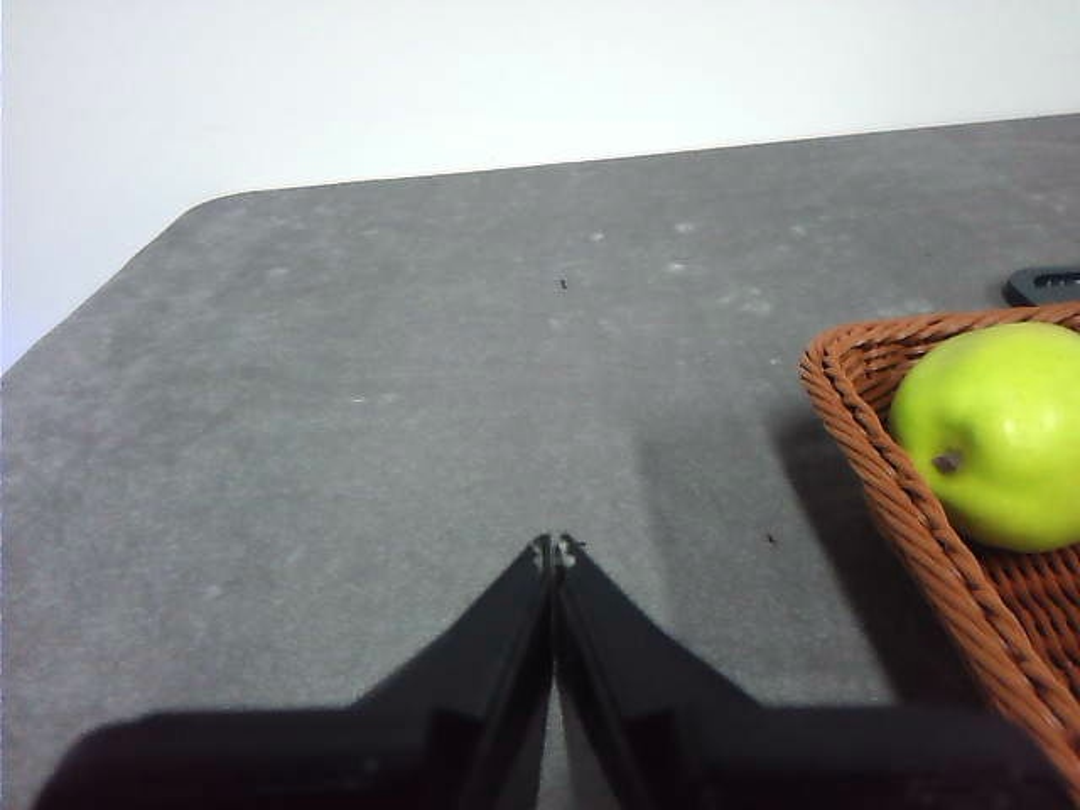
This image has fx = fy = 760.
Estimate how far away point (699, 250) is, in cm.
53.2
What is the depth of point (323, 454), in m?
0.366
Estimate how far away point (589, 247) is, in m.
0.557
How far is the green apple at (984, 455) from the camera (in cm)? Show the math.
Actual span ≈ 6.9 cm
Endpoints: (984, 328), (984, 542)
Span in pixels = 542 - 328 = 214 px
Depth = focal length × actual span / span in pixels = 760 × 6.9 / 214 = 24.5 cm
